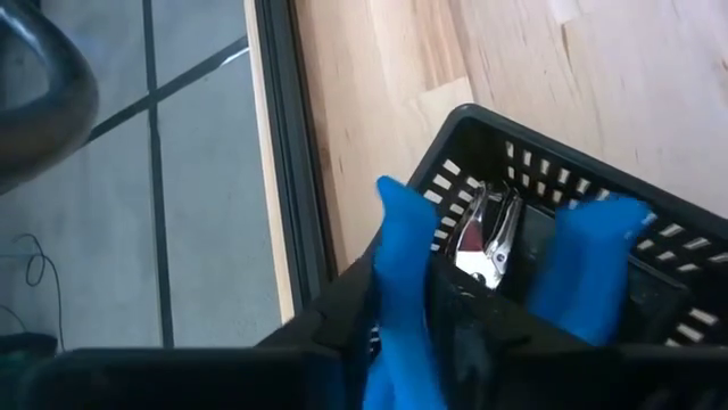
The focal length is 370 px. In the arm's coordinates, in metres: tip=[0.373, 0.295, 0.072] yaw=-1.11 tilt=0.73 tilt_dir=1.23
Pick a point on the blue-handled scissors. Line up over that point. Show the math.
Blue-handled scissors: pixel (489, 268)
Spot straight below the gripper: (400, 272)
Offset right in the picture ≈ 0.008 m
Offset up in the picture ≈ 0.000 m
Picture right, in the arm's axes = (cos(yaw), sin(yaw)) = (cos(-1.11), sin(-1.11)) = (0.445, -0.896)
Picture up, in the arm's axes = (-sin(yaw), cos(yaw)) = (0.896, 0.445)
Move = offset right * picture right + offset up * picture up = 0.008 * (0.445, -0.896) + 0.000 * (0.896, 0.445) = (0.004, -0.007) m
New position = tip + move = (0.373, 0.295) + (0.004, -0.007) = (0.377, 0.288) m
Length of the move = sqrt(0.004^2 + (-0.007)^2) = 0.008 m
Lined up before moving (within 0.02 m)? 0.008 < 0.02, so yes
